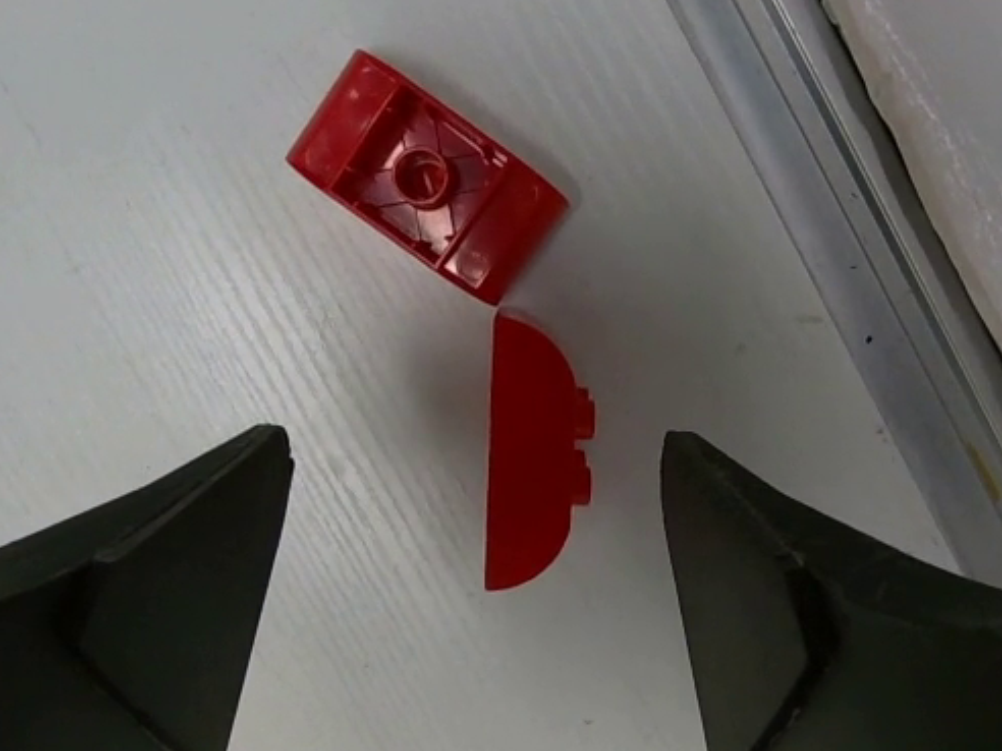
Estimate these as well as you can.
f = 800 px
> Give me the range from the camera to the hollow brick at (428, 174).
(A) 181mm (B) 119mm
(A)
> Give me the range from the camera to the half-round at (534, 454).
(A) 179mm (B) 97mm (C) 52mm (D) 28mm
(A)
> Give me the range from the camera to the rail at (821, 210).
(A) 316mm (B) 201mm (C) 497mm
(B)
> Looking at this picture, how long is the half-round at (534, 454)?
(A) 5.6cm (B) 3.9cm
(A)
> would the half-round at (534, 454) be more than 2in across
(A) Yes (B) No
(B)
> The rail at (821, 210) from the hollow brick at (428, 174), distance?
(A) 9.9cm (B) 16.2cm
(A)
